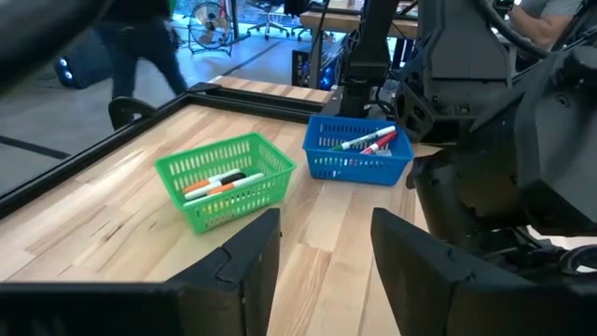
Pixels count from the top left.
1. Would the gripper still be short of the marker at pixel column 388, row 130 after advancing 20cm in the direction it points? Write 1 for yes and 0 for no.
1
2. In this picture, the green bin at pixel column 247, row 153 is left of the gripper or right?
The answer is left.
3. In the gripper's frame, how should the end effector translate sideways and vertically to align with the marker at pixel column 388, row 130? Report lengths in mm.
It's 127mm right and 47mm down in the gripper's frame.
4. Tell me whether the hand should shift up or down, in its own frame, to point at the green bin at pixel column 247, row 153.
Shift down.
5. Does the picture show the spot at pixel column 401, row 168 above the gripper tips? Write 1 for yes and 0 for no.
1.
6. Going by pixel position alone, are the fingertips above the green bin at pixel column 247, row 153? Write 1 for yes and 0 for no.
0.
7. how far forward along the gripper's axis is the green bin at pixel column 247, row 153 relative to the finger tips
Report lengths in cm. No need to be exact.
The green bin at pixel column 247, row 153: 34cm.
